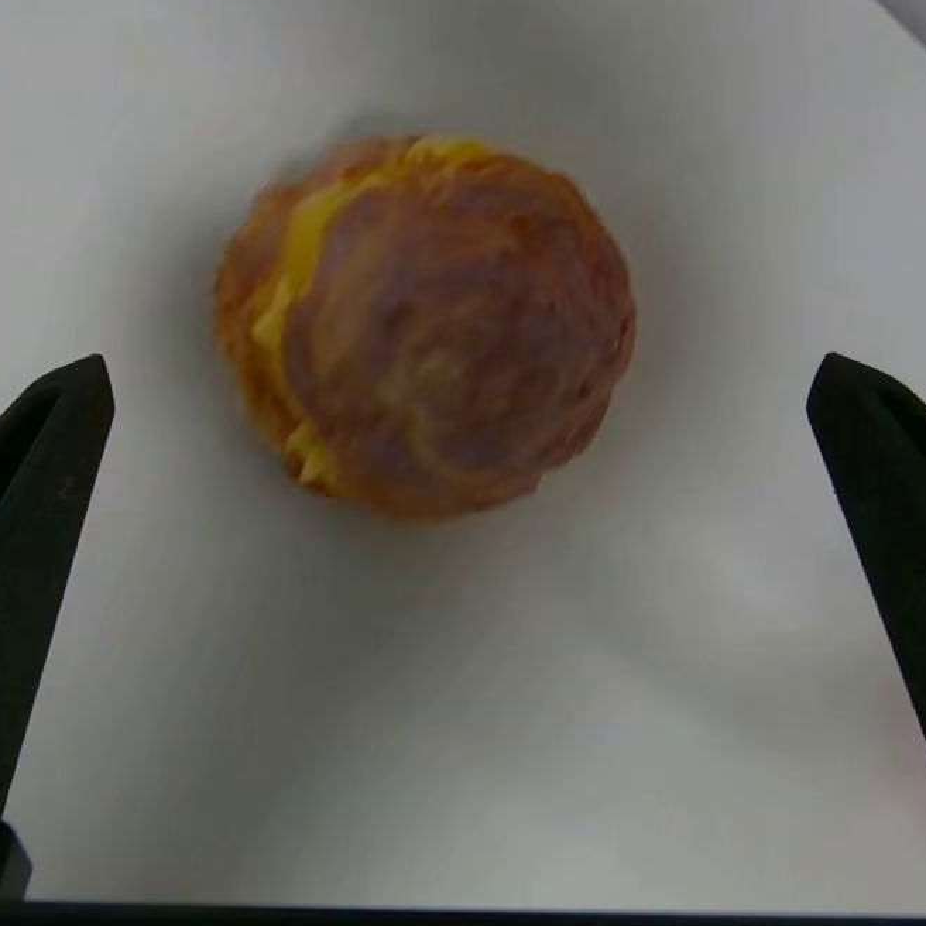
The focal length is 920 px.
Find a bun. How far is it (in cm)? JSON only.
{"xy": [428, 328], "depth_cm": 14.5}
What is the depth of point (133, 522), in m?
0.208
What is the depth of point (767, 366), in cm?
21.5
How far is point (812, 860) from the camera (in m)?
0.207
